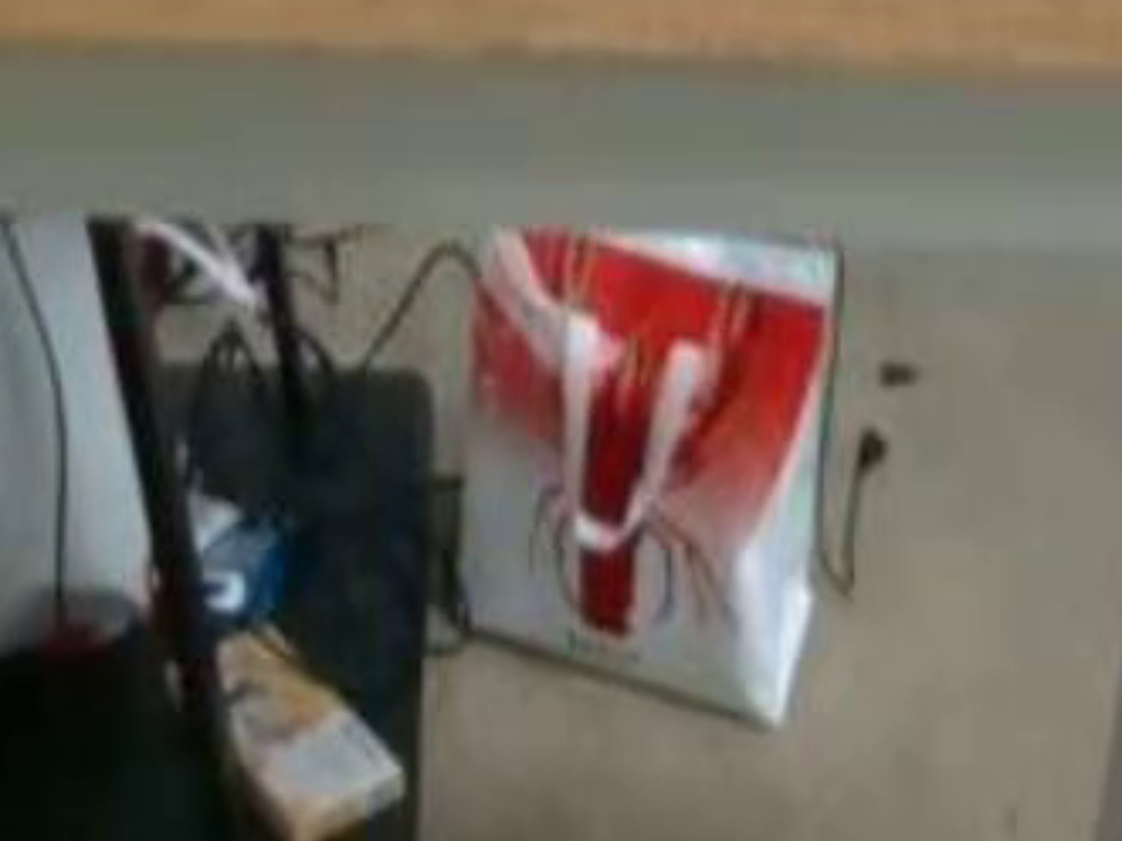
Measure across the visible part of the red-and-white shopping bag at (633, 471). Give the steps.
Actual size ≈ 28.3 cm
Opposite edges: (467, 459), (815, 485)
Size in the image = √((815 − 467)² + (485 − 459)²) = 349 px
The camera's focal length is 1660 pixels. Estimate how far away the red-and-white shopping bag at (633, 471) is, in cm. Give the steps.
Depth = focal length × actual size ÷ size in the image = 1660 × 28.3 ÷ 349 = 134.6 cm
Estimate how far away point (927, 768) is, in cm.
130.3
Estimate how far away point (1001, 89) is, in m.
0.14
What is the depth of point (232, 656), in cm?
122.9
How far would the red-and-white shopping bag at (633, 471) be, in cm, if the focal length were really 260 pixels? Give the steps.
Depth = focal length × actual size ÷ size in the image = 260 × 28.3 ÷ 349 = 21.1 cm
